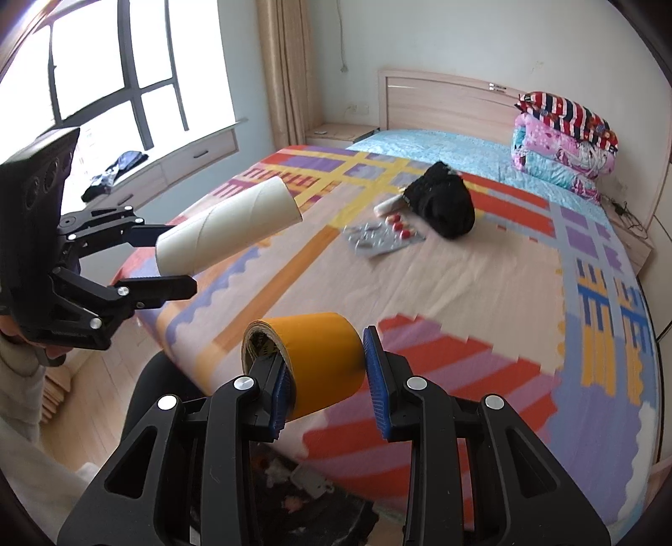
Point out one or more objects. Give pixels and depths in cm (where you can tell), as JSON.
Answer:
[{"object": "pill blister pack", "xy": [380, 239], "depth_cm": 29.9}, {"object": "black garment", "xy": [442, 204], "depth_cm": 26.9}, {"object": "yellow tape roll", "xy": [315, 360], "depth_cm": 9.5}, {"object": "window bench", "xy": [167, 167]}, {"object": "small white tube", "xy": [388, 206], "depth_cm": 32.9}]

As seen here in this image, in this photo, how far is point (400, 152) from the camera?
4.096 feet

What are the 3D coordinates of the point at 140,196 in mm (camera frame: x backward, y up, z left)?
(-1079, 426, 1075)

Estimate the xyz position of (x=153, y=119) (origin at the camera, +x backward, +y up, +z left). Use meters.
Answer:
(-1.420, 1.259, 1.479)

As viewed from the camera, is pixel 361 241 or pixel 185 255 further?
pixel 361 241

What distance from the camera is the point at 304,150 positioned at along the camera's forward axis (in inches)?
21.64

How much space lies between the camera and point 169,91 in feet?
4.622

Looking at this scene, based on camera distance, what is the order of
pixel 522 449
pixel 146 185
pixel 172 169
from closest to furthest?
pixel 522 449
pixel 146 185
pixel 172 169

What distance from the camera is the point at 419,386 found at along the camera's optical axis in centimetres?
7.6

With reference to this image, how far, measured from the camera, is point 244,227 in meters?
0.146

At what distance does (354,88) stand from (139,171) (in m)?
1.730

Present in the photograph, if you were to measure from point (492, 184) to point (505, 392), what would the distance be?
1.213ft

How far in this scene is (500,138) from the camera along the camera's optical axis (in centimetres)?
138.4

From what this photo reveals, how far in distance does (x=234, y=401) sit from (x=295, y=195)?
0.372 m

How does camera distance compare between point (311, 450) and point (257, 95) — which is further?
point (257, 95)

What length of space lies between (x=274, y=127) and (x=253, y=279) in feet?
5.964

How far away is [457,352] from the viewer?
0.628 ft

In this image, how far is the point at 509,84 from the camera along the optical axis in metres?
1.069
